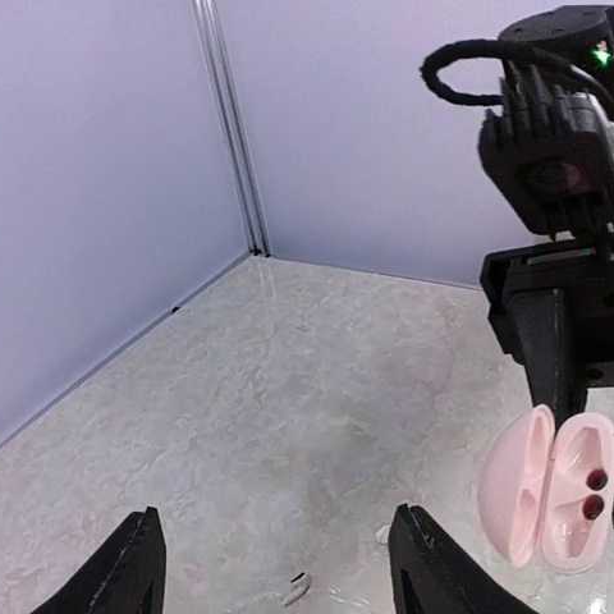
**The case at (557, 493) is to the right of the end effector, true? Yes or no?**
Yes.

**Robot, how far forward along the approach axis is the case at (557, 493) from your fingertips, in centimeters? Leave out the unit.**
0.6

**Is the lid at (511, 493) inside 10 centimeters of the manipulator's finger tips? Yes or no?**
Yes.

